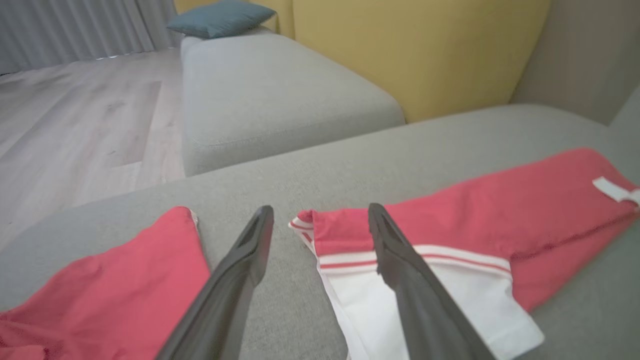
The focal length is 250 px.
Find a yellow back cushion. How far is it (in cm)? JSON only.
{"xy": [425, 49], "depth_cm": 57.9}
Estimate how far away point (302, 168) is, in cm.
35.9
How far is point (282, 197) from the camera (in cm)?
30.6
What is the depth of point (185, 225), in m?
0.253
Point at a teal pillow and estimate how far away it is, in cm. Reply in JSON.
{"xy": [220, 18], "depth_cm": 129.2}
